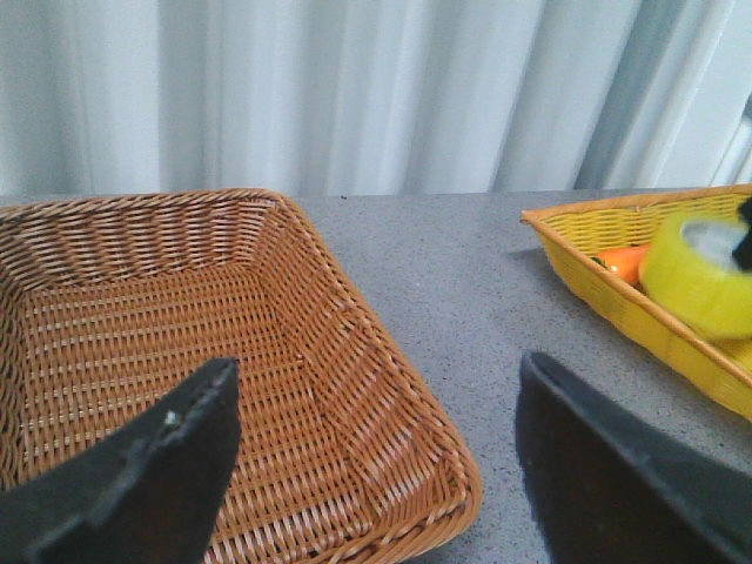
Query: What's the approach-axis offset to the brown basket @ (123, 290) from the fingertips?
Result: About 302mm.
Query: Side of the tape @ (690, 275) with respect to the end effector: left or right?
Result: Right.
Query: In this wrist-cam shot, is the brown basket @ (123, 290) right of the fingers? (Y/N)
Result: N.
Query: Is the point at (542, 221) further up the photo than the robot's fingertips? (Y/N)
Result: Y.
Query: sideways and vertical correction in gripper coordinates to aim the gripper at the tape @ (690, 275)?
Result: Right: 249mm, then down: 100mm.
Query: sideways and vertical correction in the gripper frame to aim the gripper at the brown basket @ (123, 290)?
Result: Left: 183mm, then down: 102mm.
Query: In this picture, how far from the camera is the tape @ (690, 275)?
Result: About 455mm.
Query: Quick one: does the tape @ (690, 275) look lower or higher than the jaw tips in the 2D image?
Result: Higher.
